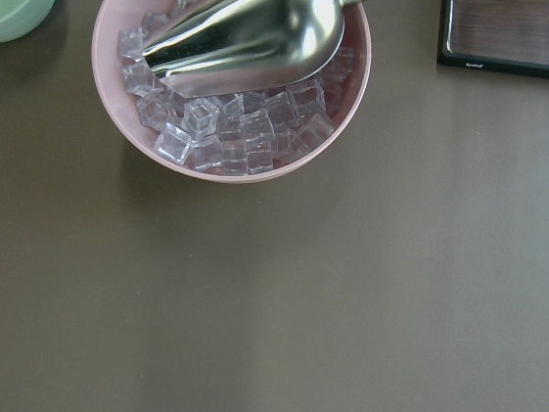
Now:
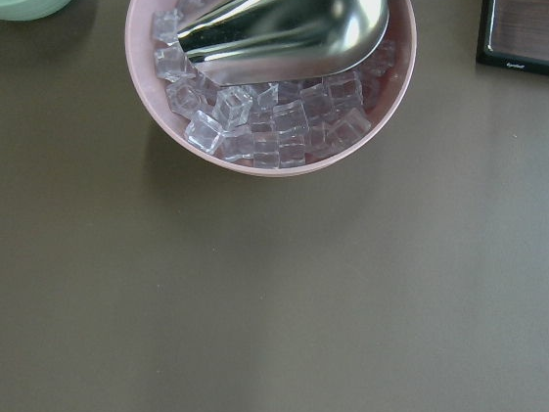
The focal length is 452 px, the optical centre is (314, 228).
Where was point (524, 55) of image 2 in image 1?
[482, 54]
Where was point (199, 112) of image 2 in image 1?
[167, 124]
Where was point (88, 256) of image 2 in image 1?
[69, 268]
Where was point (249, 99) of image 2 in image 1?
[215, 109]
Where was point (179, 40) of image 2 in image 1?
[145, 57]
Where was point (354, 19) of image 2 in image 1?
[311, 29]
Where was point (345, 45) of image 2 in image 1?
[304, 55]
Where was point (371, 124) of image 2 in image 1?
[333, 129]
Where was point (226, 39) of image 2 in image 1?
[189, 54]
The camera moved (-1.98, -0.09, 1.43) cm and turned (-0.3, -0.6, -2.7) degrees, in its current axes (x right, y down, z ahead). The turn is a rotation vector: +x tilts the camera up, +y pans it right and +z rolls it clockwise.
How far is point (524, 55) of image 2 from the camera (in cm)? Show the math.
Same point in image 1: (482, 54)
Lens distortion: small
With the camera's turn undone = (482, 54) rotated by (0.3, 0.6, 2.7) degrees = (496, 59)
Disparity in x = 496 - 524 = -28 px
Pixels from centre = 496 - 314 = 182 px
Depth = (focal length * move right - pixels from centre * move ahead) / disparity = (452 * (-1.98) - 182 * 1.43) / (-28) = (-894.96 - 260.26) / (-28) = -1155.22 / (-28) = 41.3 cm
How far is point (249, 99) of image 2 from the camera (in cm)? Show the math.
Same point in image 1: (215, 109)
Lens distortion: small
With the camera's turn undone = (215, 109) rotated by (0.3, 0.6, 2.7) degrees = (226, 102)
Disparity in x = 226 - 249 = -23 px
Pixels from centre = 226 - 314 = -88 px
Depth = (focal length * move right - pixels from centre * move ahead) / disparity = (452 * (-1.98) - (-88) * 1.43) / (-23) = (-894.96 - (-125.84)) / (-23) = -769.12 / (-23) = 33.4 cm
